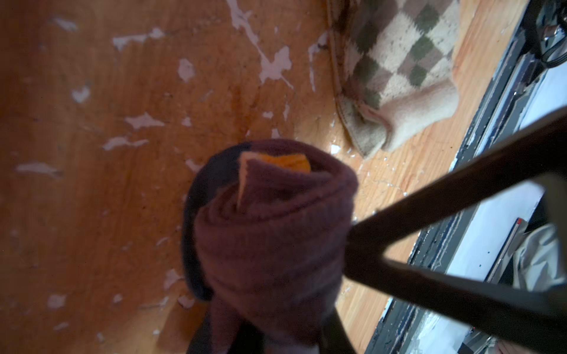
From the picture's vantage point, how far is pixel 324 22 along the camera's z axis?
3.41 inches

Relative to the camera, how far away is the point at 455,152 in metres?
0.18

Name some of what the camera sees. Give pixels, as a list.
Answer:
- purple sock [276, 214]

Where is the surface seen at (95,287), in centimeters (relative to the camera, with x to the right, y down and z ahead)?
(-7.2, 4.1, 7.4)

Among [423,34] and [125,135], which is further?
[423,34]

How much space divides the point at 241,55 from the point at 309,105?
0.04 meters

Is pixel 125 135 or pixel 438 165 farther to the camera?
pixel 438 165

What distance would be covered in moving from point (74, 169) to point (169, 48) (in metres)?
0.05

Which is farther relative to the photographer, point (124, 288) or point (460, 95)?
point (460, 95)

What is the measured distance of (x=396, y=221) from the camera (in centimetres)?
6.1

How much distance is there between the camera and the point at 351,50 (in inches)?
3.39

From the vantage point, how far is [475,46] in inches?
5.94

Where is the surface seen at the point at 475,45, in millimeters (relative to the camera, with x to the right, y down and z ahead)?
(144, -90, 151)

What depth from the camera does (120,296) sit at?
0.261 ft

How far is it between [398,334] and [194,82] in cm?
33.9

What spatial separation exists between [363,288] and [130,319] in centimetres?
16.5

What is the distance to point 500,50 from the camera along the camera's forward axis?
0.17m

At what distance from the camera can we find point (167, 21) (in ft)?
0.21
